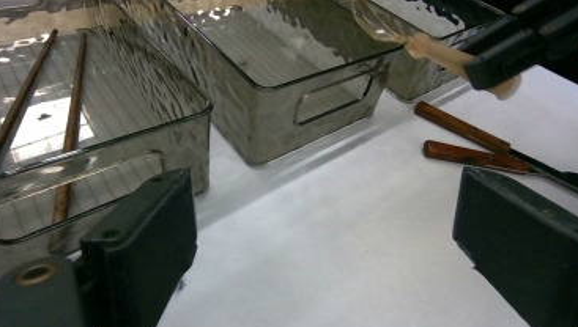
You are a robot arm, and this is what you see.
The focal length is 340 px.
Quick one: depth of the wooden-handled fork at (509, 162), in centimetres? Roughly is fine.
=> About 31 centimetres.
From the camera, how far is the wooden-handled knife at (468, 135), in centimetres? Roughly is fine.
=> About 33 centimetres.
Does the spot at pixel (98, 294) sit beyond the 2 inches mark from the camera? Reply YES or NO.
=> YES.
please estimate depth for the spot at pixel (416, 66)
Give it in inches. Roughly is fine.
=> About 13 inches.
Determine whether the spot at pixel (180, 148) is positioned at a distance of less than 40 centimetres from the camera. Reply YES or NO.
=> YES.
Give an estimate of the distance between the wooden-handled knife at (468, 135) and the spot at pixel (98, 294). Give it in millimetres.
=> About 348 millimetres.
